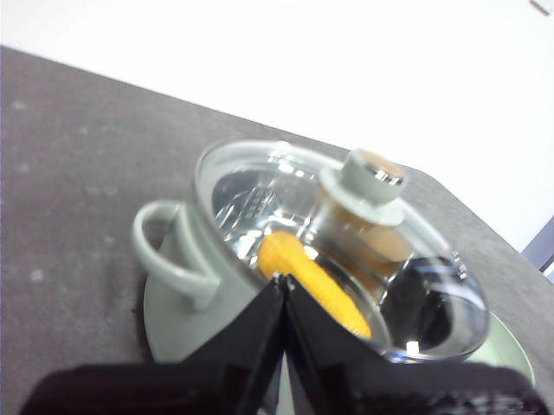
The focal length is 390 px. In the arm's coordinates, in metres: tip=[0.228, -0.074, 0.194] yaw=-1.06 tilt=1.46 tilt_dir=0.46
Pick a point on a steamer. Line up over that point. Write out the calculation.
Steamer: at (186, 286)
Spot straight below the gripper: below the picture
Error right in the picture ≈ -0.028 m
Error up in the picture ≈ 0.065 m
Picture right, in the arm's axes = (cos(yaw), sin(yaw)) = (cos(-1.06), sin(-1.06)) = (0.489, -0.872)
Picture up, in the arm's axes = (-sin(yaw), cos(yaw)) = (0.872, 0.489)
Move = error right × picture right + error up × picture up = -0.028 × (0.489, -0.872) + 0.065 × (0.872, 0.489) = (0.043, 0.056) m
New position = tip + move = (0.228, -0.074) + (0.043, 0.056) = (0.271, -0.018) m
Distance to move = √(0.043² + 0.056²) = 0.071 m
Lined up to begin with (within 0.02 m)? 0.071 ≥ 0.02, so no
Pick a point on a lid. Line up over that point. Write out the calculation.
Lid: at (407, 286)
Spot straight below the gripper: below the picture
Error right in the picture ≈ 0.165 m
Error up in the picture ≈ 0.184 m
Picture right, in the arm's axes = (cos(yaw), sin(yaw)) = (cos(-1.06), sin(-1.06)) = (0.489, -0.872)
Picture up, in the arm's axes = (-sin(yaw), cos(yaw)) = (0.872, 0.489)
Move = error right × picture right + error up × picture up = 0.165 × (0.489, -0.872) + 0.184 × (0.872, 0.489) = (0.241, -0.054) m
New position = tip + move = (0.228, -0.074) + (0.241, -0.054) = (0.469, -0.128) m
Distance to move = √(0.241² + (-0.054)²) = 0.247 m
Lined up to begin with (within 0.02 m)? 0.247 ≥ 0.02, so no
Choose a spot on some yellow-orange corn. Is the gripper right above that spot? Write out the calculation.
Yellow-orange corn: at (312, 278)
Spot straight below the gripper: below the picture
Error right in the picture ≈ 0.069 m
Error up in the picture ≈ 0.155 m
Picture right, in the arm's axes = (cos(yaw), sin(yaw)) = (cos(-1.06), sin(-1.06)) = (0.489, -0.872)
Picture up, in the arm's axes = (-sin(yaw), cos(yaw)) = (0.872, 0.489)
Move = error right × picture right + error up × picture up = 0.069 × (0.489, -0.872) + 0.155 × (0.872, 0.489) = (0.169, 0.016) m
New position = tip + move = (0.228, -0.074) + (0.169, 0.016) = (0.397, -0.058) m
Distance to move = √(0.169² + 0.016²) = 0.170 m
Lined up (within 0.02 m)? 0.170 ≥ 0.02, so no
